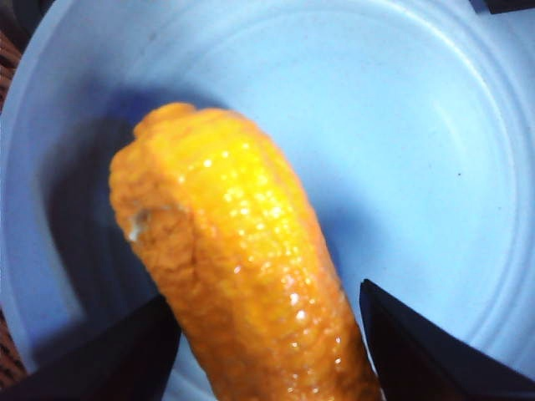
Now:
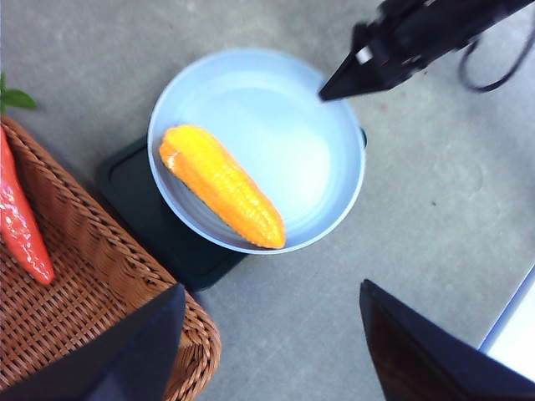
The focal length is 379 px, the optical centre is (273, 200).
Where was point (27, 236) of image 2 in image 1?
out of view
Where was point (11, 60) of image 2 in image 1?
out of view
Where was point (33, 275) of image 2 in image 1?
out of view
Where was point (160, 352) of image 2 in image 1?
on the gripper
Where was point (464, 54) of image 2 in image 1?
out of view
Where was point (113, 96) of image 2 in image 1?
out of view
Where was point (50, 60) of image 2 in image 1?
out of view
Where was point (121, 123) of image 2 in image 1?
out of view
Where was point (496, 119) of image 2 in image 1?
out of view
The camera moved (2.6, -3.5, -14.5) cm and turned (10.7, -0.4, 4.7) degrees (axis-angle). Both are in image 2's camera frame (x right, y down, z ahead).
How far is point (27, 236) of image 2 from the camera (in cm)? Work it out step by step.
Same point in image 1: out of view, so can't triangulate
Depth ≈ 31.2 cm
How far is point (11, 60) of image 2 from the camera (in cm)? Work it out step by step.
Same point in image 1: out of view, so can't triangulate
Depth ≈ 41.1 cm
